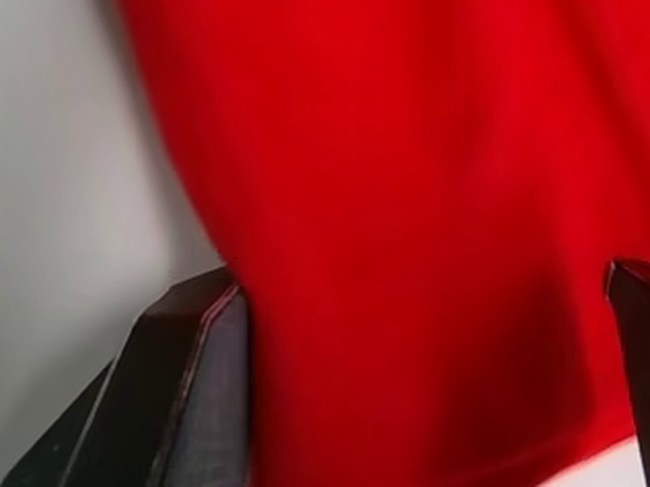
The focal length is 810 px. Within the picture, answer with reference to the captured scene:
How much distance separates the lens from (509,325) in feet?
0.34

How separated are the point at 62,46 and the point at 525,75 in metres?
0.06

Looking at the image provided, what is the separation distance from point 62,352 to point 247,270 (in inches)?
0.87

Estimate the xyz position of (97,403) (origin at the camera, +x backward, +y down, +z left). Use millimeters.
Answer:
(-70, 13, 19)

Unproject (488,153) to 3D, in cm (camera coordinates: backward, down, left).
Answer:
(-10.5, -1.2, -2.2)

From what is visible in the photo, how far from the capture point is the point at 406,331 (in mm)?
98

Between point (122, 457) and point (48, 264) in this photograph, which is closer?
point (122, 457)

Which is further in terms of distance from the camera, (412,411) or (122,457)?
(412,411)

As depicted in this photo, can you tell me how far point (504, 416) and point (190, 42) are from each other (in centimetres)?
6.0

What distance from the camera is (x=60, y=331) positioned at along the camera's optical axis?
93 millimetres

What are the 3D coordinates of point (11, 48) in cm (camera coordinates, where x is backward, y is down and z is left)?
(-10.0, -2.4, 3.8)

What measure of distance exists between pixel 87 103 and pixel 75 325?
0.088 feet

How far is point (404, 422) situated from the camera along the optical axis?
96 millimetres

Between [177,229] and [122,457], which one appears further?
[177,229]

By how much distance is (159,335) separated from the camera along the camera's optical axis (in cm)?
7.8

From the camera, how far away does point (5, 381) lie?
9.2cm

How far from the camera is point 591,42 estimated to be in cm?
11.8

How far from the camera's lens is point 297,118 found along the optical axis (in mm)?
95

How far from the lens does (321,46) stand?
0.10 meters

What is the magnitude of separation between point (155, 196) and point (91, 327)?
0.055 feet

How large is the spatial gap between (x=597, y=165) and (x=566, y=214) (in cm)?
1.1
